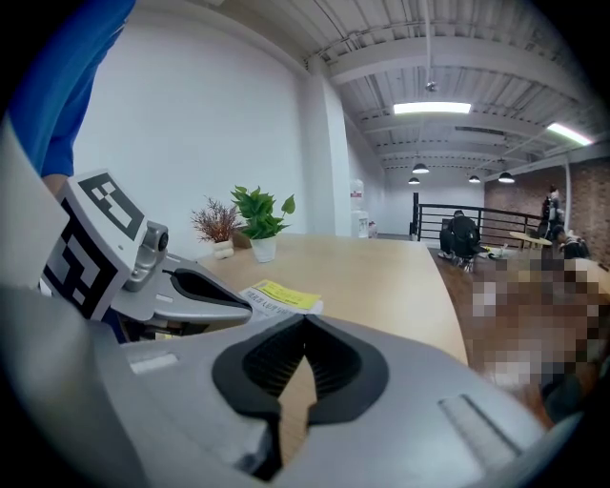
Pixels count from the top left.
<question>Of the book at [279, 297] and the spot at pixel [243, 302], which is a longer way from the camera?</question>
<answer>book at [279, 297]</answer>
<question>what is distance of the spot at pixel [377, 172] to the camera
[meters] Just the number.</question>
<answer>4.419</answer>
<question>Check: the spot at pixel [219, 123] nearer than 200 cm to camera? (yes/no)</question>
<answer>Yes.</answer>
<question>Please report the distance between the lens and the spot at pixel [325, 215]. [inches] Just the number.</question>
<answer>59.3</answer>
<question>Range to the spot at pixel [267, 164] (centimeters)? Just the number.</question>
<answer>101.5</answer>
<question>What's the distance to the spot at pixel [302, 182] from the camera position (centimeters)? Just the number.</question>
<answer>139.2</answer>
